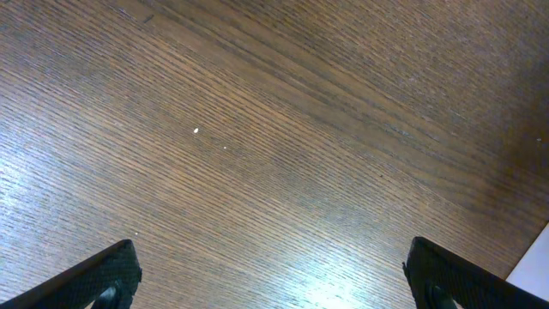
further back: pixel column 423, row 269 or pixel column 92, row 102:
pixel column 92, row 102
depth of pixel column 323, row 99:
157 mm
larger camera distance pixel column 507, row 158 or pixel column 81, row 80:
pixel column 507, row 158
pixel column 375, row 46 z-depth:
154 mm
